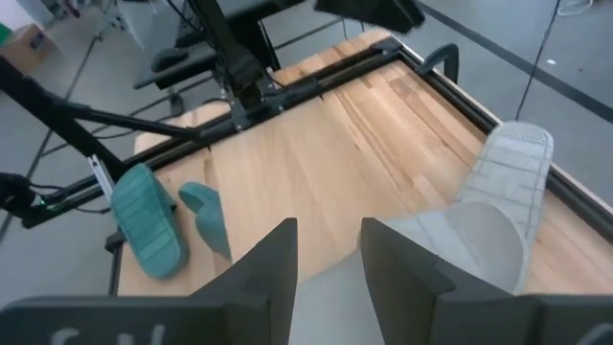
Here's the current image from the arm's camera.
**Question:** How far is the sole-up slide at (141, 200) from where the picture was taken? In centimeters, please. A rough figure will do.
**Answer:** The camera is 61 centimeters from the sole-up slide at (141, 200).

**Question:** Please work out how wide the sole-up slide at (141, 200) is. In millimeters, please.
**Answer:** I'd say 95 millimeters.

